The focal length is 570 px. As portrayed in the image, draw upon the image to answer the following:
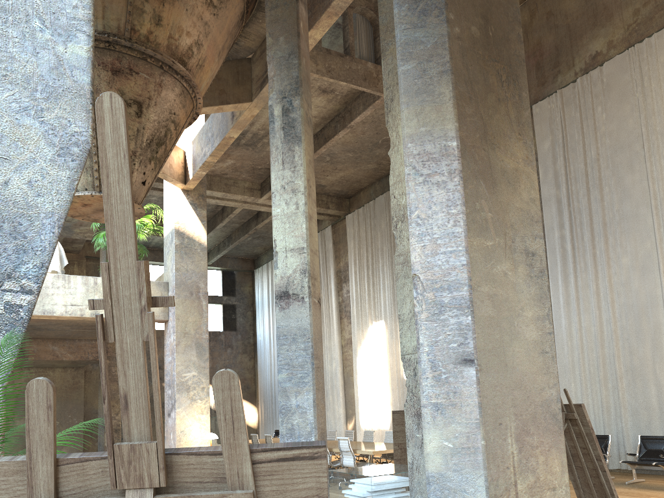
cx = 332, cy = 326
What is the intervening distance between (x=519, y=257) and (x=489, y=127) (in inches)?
42.4

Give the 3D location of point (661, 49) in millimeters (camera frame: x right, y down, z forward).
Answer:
(6483, -5446, 11227)

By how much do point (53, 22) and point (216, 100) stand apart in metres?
5.17

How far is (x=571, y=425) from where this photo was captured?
4913 millimetres

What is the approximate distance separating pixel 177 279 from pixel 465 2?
273 inches

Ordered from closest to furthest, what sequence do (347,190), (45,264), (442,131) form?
1. (45,264)
2. (442,131)
3. (347,190)

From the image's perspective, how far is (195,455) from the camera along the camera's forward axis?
3.26 ft

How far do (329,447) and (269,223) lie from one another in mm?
13470

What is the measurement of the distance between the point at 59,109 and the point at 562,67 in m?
13.6

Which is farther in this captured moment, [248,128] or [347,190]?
[347,190]

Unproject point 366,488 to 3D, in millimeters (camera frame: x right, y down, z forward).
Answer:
(1518, 7111, 24930)

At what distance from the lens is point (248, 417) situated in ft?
92.3

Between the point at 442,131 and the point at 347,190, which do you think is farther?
the point at 347,190

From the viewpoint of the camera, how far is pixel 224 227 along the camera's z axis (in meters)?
24.1

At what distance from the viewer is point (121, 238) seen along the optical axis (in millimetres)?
937

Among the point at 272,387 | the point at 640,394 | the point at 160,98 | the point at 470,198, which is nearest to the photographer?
the point at 470,198

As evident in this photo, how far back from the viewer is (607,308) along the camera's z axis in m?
12.1

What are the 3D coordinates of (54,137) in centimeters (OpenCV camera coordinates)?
(-130, -89, 268)

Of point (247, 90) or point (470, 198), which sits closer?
point (470, 198)

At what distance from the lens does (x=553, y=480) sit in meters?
4.36

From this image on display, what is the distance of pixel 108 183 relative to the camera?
0.93 metres

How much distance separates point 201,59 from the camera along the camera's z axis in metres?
5.75

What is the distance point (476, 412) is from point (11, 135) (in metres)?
2.64
